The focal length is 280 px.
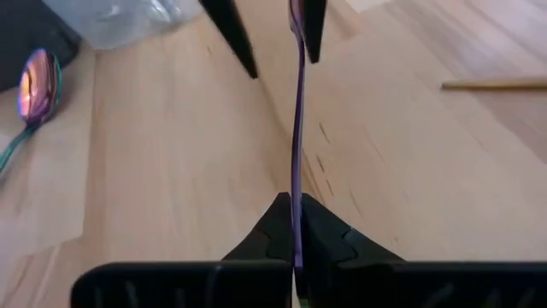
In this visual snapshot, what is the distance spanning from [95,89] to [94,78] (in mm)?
16

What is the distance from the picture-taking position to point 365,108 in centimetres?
17.8

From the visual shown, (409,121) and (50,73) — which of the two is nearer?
(409,121)

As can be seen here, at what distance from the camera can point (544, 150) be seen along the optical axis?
144 millimetres

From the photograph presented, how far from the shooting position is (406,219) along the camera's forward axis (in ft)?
0.454

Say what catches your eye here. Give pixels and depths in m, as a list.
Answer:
- lavender utensil (298, 111): 0.187 m

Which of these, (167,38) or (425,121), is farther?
(167,38)

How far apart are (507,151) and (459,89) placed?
0.047 m

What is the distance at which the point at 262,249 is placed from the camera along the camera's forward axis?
0.063m

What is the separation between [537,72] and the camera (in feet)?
0.553

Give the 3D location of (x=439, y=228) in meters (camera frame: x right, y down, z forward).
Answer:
(0.081, 0.035, 0.133)

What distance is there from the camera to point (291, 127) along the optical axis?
181 mm

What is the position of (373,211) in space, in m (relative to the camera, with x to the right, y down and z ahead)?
(0.052, 0.029, 0.143)

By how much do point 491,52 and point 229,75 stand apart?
184mm

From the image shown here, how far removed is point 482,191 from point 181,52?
0.793 ft

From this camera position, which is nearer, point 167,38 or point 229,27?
point 229,27

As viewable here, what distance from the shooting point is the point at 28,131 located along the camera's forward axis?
224 mm

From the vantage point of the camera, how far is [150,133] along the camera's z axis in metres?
0.202
